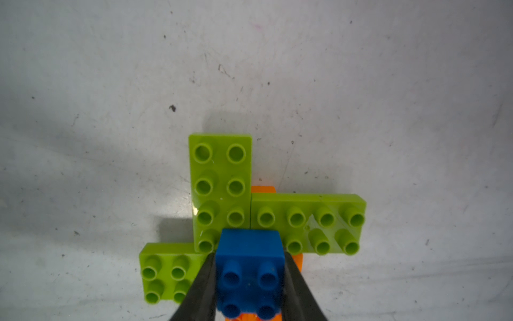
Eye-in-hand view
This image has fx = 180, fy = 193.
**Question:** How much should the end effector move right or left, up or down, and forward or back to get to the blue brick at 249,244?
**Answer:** Seen from the gripper's frame, the fingertips reach the blue brick at 249,244 by moving 0.1 cm to the left, 1.7 cm up and 0.3 cm back.

